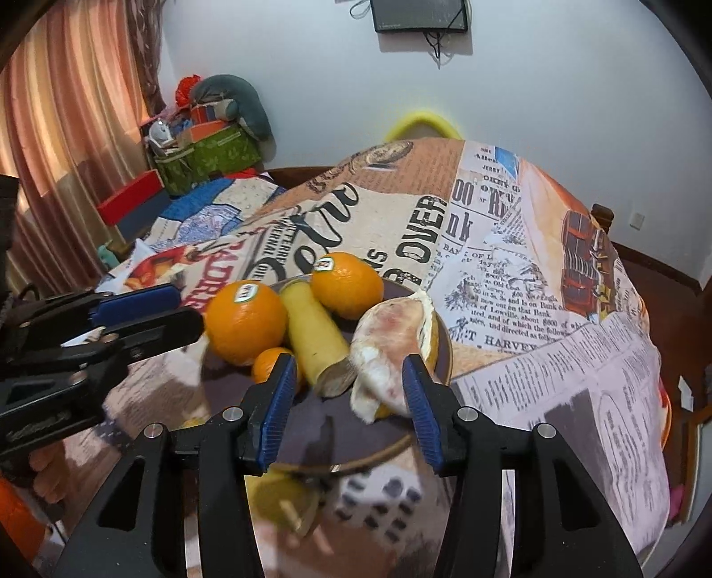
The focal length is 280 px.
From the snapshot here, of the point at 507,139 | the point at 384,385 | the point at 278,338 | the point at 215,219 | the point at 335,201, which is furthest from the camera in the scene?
the point at 507,139

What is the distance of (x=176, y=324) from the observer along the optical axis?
106 millimetres

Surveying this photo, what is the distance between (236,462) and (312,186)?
1.741 ft

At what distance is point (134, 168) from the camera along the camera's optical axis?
1155 mm

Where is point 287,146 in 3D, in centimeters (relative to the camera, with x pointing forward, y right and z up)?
(144.4, -39.6, 84.7)

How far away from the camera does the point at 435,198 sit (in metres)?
0.357

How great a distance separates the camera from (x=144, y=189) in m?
0.776

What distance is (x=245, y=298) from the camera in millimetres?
183

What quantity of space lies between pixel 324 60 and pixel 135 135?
1224mm

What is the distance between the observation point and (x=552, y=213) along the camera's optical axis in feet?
1.136

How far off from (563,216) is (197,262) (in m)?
0.537

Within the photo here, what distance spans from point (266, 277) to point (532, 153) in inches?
51.20

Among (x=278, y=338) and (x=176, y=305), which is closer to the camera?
(x=176, y=305)

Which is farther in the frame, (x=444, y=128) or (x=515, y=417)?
(x=444, y=128)

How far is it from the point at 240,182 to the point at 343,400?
934 millimetres

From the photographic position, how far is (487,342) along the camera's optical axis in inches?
8.10

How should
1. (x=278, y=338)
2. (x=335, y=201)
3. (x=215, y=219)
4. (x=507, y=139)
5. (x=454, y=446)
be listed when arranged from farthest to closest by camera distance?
(x=507, y=139) > (x=215, y=219) > (x=335, y=201) > (x=278, y=338) > (x=454, y=446)

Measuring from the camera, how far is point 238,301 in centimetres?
18.1

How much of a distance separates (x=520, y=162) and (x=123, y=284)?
0.722m

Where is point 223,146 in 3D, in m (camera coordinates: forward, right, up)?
(1.242, -0.717, 0.789)

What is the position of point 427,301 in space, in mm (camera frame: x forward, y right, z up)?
(212, 56, -10)

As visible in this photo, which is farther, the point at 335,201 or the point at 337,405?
the point at 335,201

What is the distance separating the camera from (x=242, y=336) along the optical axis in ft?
0.579
